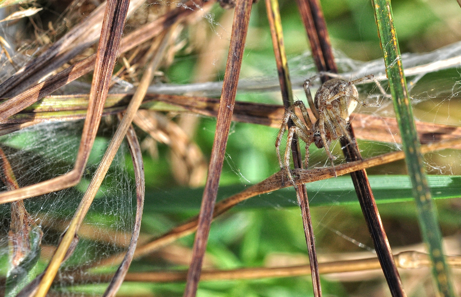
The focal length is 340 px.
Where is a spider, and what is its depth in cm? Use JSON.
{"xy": [325, 116], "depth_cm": 5.0}
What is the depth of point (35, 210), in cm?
4.4
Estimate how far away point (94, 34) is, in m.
0.051
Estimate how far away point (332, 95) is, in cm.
5.0
